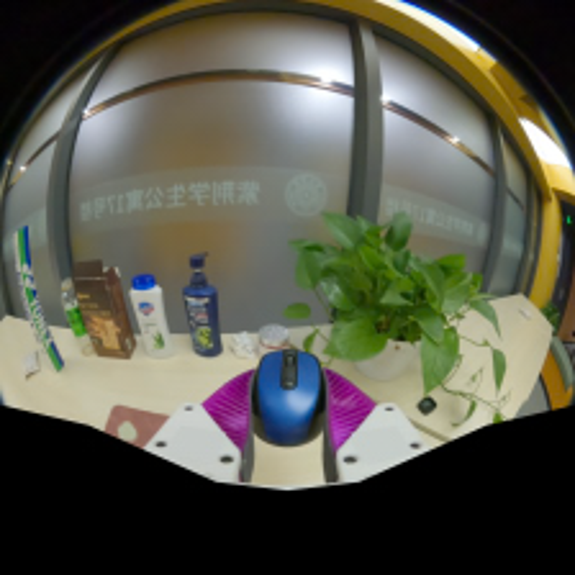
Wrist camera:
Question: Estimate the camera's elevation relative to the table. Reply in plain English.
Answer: The camera is 0.366 metres above the table.

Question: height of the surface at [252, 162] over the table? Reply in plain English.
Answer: Measured up from the table, the surface at [252, 162] is at 0.453 metres.

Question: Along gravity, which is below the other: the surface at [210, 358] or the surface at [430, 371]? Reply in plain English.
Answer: Of the surface at [210, 358] and the surface at [430, 371], the surface at [210, 358] is lower.

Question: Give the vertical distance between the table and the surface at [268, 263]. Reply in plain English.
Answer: Relative to the table, the height of the surface at [268, 263] is 0.166 metres.

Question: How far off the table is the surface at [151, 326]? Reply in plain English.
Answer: Measured up from the table, the surface at [151, 326] is at 0.094 metres.

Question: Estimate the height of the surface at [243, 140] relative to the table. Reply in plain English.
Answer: Measured up from the table, the surface at [243, 140] is at 0.518 metres.

